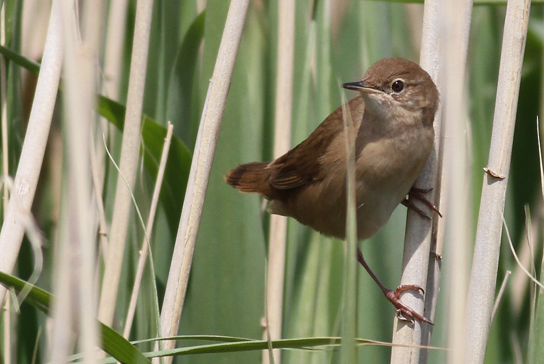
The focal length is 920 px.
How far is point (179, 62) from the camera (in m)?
0.403
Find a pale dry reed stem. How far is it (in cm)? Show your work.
Location: (148, 235)
Opposite edges: (126, 338), (170, 124)
Span in pixels = √((170 - 126)² + (338 - 124)²) = 218 px
True span ≈ 8.7 cm
Depth = focal length × true span / span in pixels = 920 × 8.7 / 218 = 36.7 cm
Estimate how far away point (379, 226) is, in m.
0.393
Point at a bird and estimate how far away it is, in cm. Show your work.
Location: (377, 161)
Opposite edges: (304, 225), (430, 76)
Span in pixels = √((430 - 304)² + (225 - 76)²) = 195 px
True span ≈ 8.3 cm
Depth = focal length × true span / span in pixels = 920 × 8.3 / 195 = 39.2 cm
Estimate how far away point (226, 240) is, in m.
0.375
